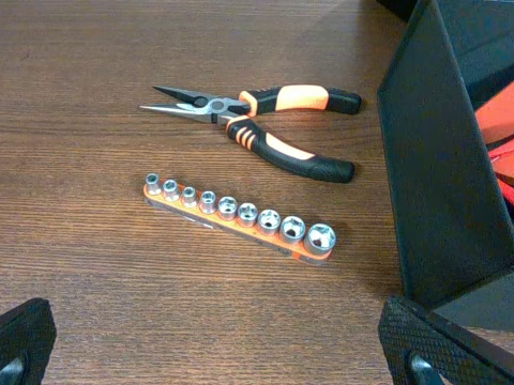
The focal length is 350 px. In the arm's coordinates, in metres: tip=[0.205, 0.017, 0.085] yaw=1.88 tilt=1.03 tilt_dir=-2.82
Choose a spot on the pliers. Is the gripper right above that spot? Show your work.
Pliers: pixel (210, 108)
Going straight down, the gripper lands at: (220, 364)
Error right in the image ≈ -0.009 m
Error up in the image ≈ 0.172 m
Image right, in the arm's axes = (cos(yaw), sin(yaw)) = (cos(1.88), sin(1.88)) = (-0.304, 0.953)
Image up, in the arm's axes = (-sin(yaw), cos(yaw)) = (-0.953, -0.304)
Move = error right * image right + error up * image up = -0.009 * (-0.304, 0.953) + 0.172 * (-0.953, -0.304) = (-0.161, -0.061) m
Goal = tip + move = (0.205, 0.017) + (-0.161, -0.061) = (0.044, -0.044) m
Distance to move = sqrt((-0.161)^2 + (-0.061)^2) = 0.172 m
Lined up (within 0.02 m)? 0.172 >= 0.02, so no
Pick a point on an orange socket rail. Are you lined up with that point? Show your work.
Orange socket rail: pixel (210, 219)
Going straight down, the gripper lands at: (220, 364)
Error right in the image ≈ -0.007 m
Error up in the image ≈ 0.080 m
Image right, in the arm's axes = (cos(yaw), sin(yaw)) = (cos(1.88), sin(1.88)) = (-0.304, 0.953)
Image up, in the arm's axes = (-sin(yaw), cos(yaw)) = (-0.953, -0.304)
Move = error right * image right + error up * image up = -0.007 * (-0.304, 0.953) + 0.080 * (-0.953, -0.304) = (-0.074, -0.031) m
Goal = tip + move = (0.205, 0.017) + (-0.074, -0.031) = (0.131, -0.014) m
Distance to move = sqrt((-0.074)^2 + (-0.031)^2) = 0.080 m
Lined up (within 0.02 m)? 0.080 >= 0.02, so no
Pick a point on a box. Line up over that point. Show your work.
Box: pixel (479, 260)
Going straight down, the gripper lands at: (220, 364)
Error right in the image ≈ 0.104 m
Error up in the image ≈ 0.030 m
Image right, in the arm's axes = (cos(yaw), sin(yaw)) = (cos(1.88), sin(1.88)) = (-0.304, 0.953)
Image up, in the arm's axes = (-sin(yaw), cos(yaw)) = (-0.953, -0.304)
Move = error right * image right + error up * image up = 0.104 * (-0.304, 0.953) + 0.030 * (-0.953, -0.304) = (-0.060, 0.090) m
Goal = tip + move = (0.205, 0.017) + (-0.060, 0.090) = (0.145, 0.107) m
Distance to move = sqrt((-0.060)^2 + 0.090^2) = 0.108 m
Lined up before moving (within 0.02 m)? 0.108 >= 0.02, so no
